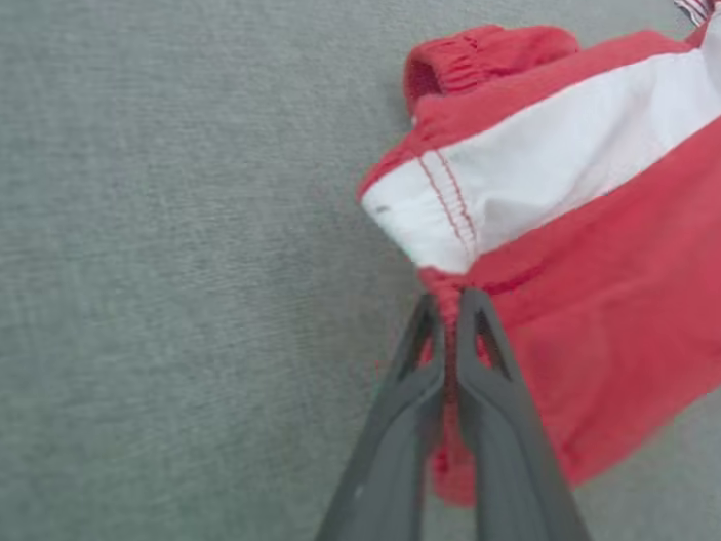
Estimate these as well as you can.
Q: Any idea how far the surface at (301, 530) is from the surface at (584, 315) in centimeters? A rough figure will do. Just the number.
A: 10
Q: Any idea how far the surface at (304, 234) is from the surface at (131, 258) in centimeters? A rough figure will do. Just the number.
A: 5
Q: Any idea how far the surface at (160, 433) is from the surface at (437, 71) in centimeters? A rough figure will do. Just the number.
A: 15
